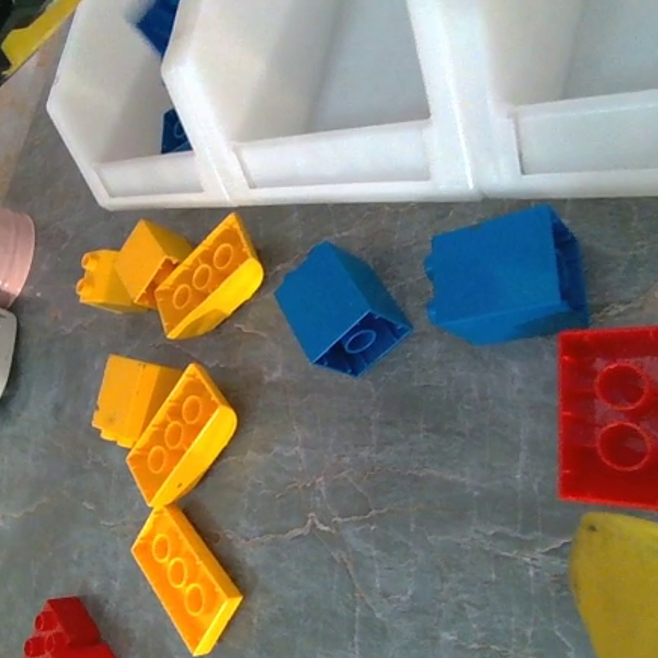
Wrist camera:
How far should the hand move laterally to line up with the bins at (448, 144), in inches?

right by 2.2 in

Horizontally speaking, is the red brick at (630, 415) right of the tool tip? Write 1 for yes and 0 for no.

1

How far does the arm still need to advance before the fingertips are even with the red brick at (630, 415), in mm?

63 mm

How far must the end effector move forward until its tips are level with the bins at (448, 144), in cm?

12.6 cm

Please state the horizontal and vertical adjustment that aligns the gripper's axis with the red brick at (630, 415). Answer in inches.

right by 3.8 in, down by 0.8 in

